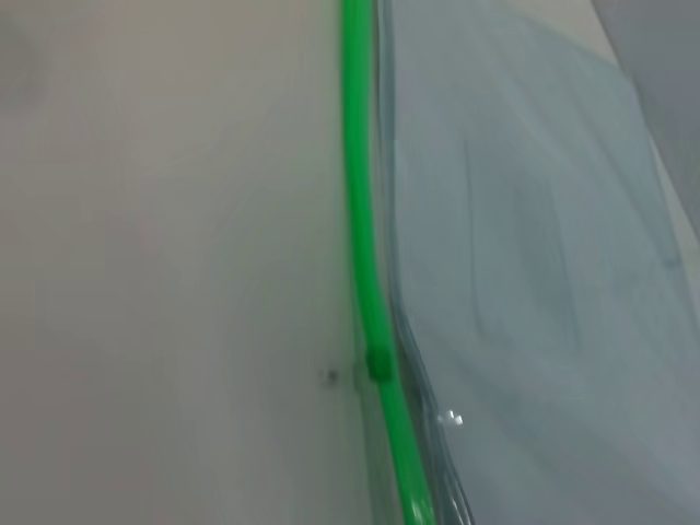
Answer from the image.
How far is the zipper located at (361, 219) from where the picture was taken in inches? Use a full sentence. The z-distance from the camera to the zipper located at (361, 219) is 10.2 in.
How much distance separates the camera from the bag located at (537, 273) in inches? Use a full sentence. The bag located at (537, 273) lies at roughly 12.2 in from the camera.
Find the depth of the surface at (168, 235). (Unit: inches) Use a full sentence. The surface at (168, 235) has a depth from the camera of 8.2 in.
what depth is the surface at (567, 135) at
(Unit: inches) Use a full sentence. The camera is separated from the surface at (567, 135) by 14.6 in.
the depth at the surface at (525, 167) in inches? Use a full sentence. The z-distance from the camera to the surface at (525, 167) is 13.1 in.
